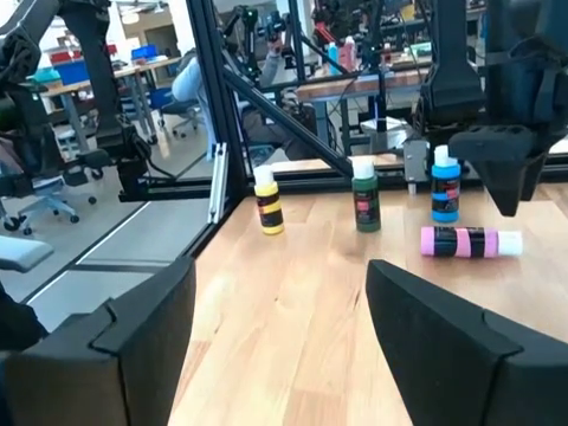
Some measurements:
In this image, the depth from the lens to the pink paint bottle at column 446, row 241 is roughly 43.0 cm.
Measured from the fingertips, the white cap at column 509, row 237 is 41.4 cm away.
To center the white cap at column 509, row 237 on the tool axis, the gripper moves 27.4 cm right and 11.9 cm down.
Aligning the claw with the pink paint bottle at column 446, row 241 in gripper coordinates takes 21.1 cm right and 12.9 cm down.
